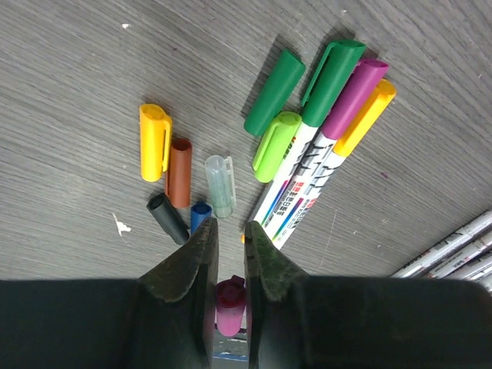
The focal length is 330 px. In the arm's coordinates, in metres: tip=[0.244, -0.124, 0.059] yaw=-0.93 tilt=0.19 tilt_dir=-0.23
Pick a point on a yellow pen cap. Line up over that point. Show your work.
Yellow pen cap: pixel (156, 121)
Spot straight below the gripper: (218, 170)
Error right in the picture ≈ -0.027 m
Error up in the picture ≈ 0.035 m
Picture right, in the arm's axes = (cos(yaw), sin(yaw)) = (cos(-0.93), sin(-0.93)) = (0.598, -0.802)
Picture up, in the arm's axes = (-sin(yaw), cos(yaw)) = (0.802, 0.598)
Move = error right · picture right + error up · picture up = -0.027 · (0.598, -0.802) + 0.035 · (0.802, 0.598) = (0.012, 0.043) m
Goal = tip + move = (0.244, -0.124) + (0.012, 0.043) = (0.256, -0.081) m
Length of the move = √(0.012² + 0.043²) = 0.045 m
Lined up already (within 0.02 m)? 0.045 ≥ 0.02, so no
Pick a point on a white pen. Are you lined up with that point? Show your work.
White pen: pixel (466, 232)
Spot straight below the gripper: (218, 170)
Error right in the picture ≈ 0.190 m
Error up in the picture ≈ -0.086 m
Picture right, in the arm's axes = (cos(yaw), sin(yaw)) = (cos(-0.93), sin(-0.93)) = (0.598, -0.802)
Picture up, in the arm's axes = (-sin(yaw), cos(yaw)) = (0.802, 0.598)
Move = error right · picture right + error up · picture up = 0.190 · (0.598, -0.802) + (-0.086) · (0.802, 0.598) = (0.045, -0.204) m
Goal = tip + move = (0.244, -0.124) + (0.045, -0.204) = (0.289, -0.328) m
Length of the move = √(0.045² + (-0.204)²) = 0.209 m
Lined up (within 0.02 m)? 0.209 ≥ 0.02, so no
